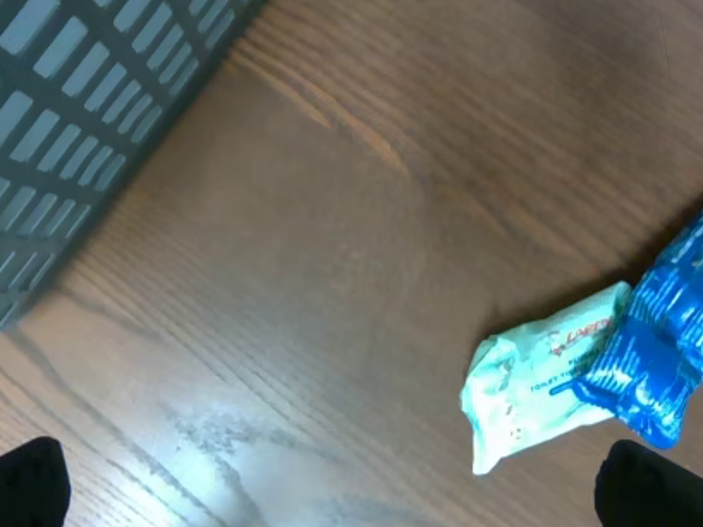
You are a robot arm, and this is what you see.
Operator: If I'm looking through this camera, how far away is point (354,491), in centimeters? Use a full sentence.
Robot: Point (354,491) sits 36.1 cm from the camera.
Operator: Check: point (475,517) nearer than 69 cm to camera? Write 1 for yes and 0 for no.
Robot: 1
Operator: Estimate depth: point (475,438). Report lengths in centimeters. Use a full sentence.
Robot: From the lens, point (475,438) is about 34.0 cm away.
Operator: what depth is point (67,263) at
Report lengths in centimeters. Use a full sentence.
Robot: Point (67,263) is at a depth of 37.4 cm.
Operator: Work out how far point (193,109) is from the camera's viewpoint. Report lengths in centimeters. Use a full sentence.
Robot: The range from the camera to point (193,109) is 38.2 cm.
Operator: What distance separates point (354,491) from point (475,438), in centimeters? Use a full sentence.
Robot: As the crow flies, point (354,491) to point (475,438) is 8.7 cm.
